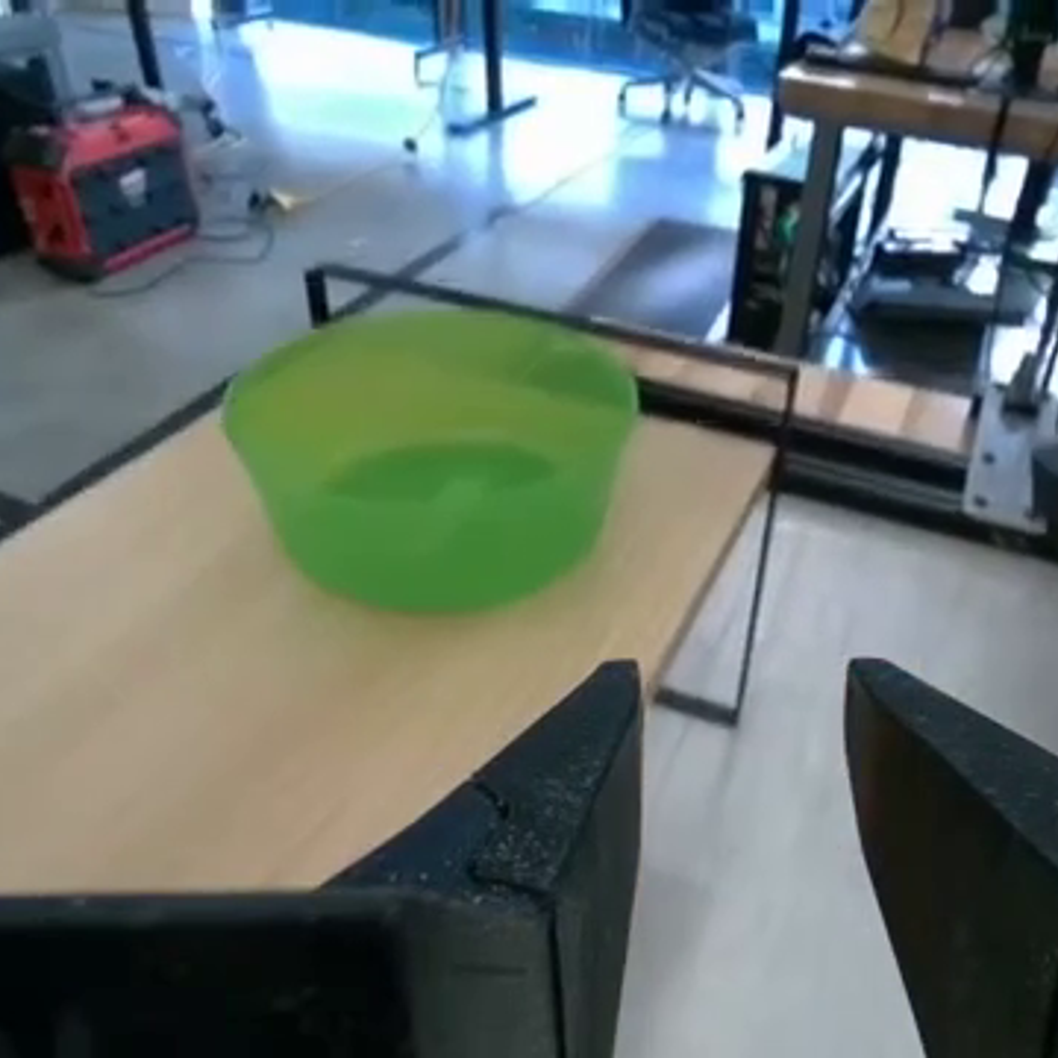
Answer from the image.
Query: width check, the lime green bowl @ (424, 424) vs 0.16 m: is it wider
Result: No.
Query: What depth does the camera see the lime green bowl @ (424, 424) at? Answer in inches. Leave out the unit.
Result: 13
